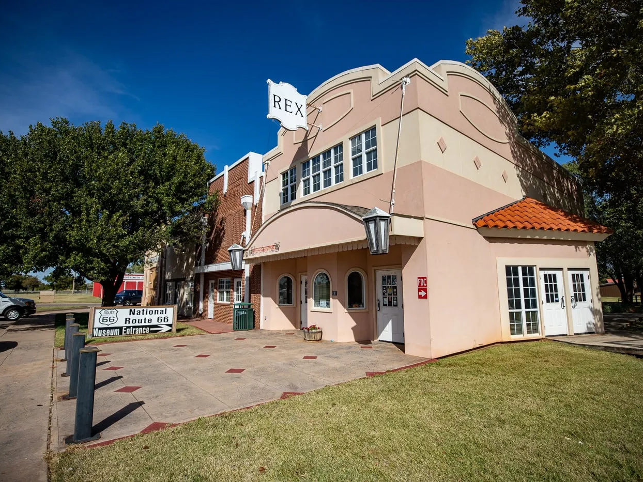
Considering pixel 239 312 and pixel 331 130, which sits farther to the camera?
pixel 239 312

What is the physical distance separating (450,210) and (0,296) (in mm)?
23821

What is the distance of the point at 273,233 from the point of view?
41.3 ft

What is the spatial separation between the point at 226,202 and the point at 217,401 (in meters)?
14.7

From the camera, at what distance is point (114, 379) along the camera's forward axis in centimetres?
716

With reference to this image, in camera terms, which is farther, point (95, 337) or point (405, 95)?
point (95, 337)

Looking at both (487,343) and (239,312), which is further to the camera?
(239,312)

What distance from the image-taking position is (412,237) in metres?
8.58

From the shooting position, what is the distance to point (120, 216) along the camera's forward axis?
51.1ft

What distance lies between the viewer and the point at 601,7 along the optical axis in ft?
37.9

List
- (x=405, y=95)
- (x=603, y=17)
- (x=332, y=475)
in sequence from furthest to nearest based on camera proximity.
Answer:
(x=603, y=17)
(x=405, y=95)
(x=332, y=475)

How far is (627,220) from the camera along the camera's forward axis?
871 inches

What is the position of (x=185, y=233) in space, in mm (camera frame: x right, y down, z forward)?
(-7393, -399, 19229)

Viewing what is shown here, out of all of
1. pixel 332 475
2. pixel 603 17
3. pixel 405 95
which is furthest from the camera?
pixel 603 17

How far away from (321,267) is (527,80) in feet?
46.8

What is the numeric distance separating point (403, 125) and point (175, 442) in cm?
859

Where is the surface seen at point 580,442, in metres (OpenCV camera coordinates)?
(2.92, 2.27, 3.95)

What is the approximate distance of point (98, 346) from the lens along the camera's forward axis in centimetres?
1112

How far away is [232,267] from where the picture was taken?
14.5 meters

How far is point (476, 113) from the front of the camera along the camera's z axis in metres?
11.3

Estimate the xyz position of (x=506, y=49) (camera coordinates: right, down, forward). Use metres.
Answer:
(8.71, -9.01, 16.51)

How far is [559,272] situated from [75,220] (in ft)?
60.6

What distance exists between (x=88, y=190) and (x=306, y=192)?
31.1ft
